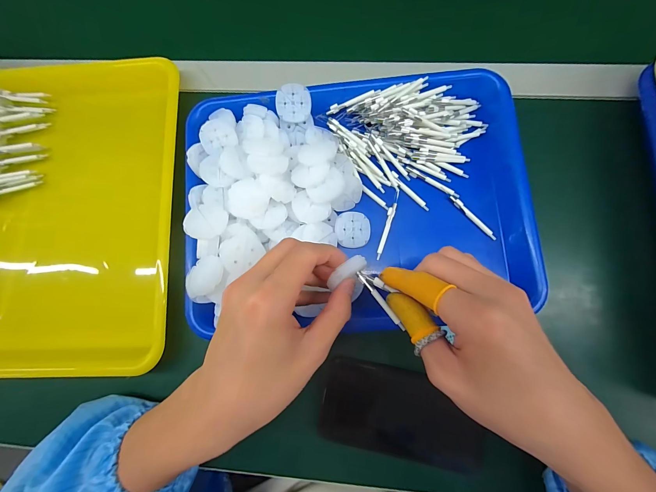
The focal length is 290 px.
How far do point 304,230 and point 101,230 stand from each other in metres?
0.362

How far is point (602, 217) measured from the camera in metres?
0.306

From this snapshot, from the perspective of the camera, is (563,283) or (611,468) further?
(563,283)

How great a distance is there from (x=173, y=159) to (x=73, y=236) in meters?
0.224

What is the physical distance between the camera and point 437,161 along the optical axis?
0.295 m

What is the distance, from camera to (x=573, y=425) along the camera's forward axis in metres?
0.155

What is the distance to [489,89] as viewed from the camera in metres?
0.288

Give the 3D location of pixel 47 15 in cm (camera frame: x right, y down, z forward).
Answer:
(-55.3, -45.5, 56.7)

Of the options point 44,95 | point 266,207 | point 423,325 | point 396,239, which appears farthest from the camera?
point 44,95

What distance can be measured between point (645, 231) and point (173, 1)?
0.807 m

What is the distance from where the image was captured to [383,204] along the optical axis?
0.292m

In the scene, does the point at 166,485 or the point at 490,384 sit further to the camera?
the point at 166,485

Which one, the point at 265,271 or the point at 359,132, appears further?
the point at 359,132

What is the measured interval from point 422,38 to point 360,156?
66.3 centimetres

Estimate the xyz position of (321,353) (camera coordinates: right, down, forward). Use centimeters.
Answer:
(-0.4, 7.5, 20.1)

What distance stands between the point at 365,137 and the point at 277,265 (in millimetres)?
182

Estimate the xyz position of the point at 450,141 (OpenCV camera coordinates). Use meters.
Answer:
(0.126, -0.108, 0.295)

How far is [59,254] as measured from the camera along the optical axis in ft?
1.246

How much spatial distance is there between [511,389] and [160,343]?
11.00 inches

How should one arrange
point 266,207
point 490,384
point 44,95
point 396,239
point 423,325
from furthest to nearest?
point 44,95, point 396,239, point 266,207, point 423,325, point 490,384

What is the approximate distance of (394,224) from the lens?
291mm

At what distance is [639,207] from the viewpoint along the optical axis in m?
0.294

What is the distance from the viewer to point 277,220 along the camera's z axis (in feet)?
0.866
